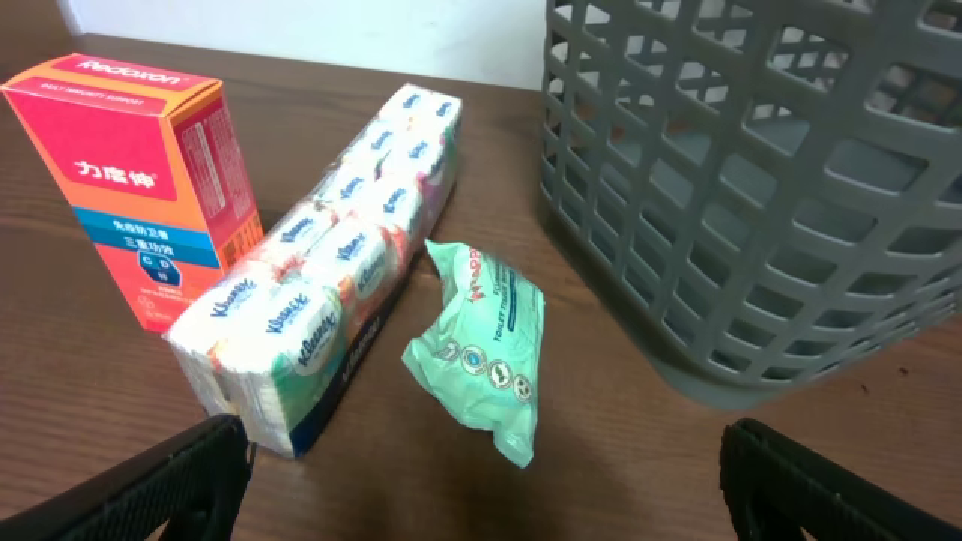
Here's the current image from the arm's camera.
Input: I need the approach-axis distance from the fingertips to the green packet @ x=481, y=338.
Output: Something like 127 millimetres.
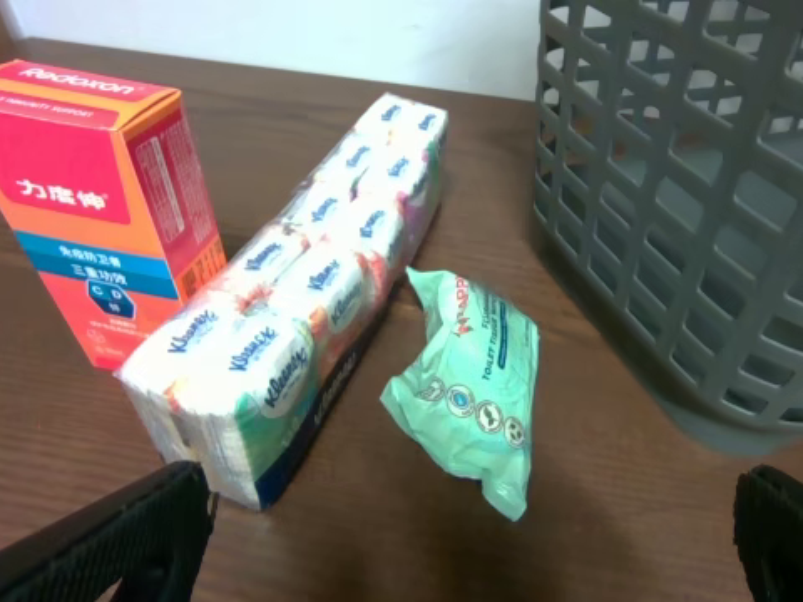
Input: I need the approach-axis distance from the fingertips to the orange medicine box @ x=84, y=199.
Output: Something like 130 millimetres.
